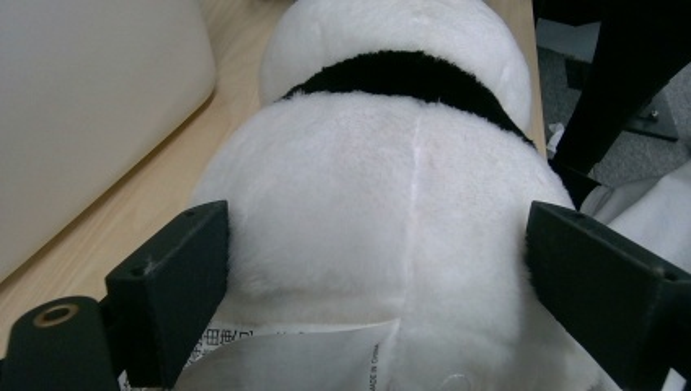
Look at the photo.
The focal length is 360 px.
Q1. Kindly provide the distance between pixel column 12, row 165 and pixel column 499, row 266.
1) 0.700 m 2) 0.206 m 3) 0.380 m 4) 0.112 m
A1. 2) 0.206 m

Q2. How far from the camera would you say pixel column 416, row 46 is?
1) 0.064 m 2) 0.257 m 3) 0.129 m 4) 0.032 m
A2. 3) 0.129 m

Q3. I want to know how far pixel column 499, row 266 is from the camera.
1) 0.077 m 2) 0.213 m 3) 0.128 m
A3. 1) 0.077 m

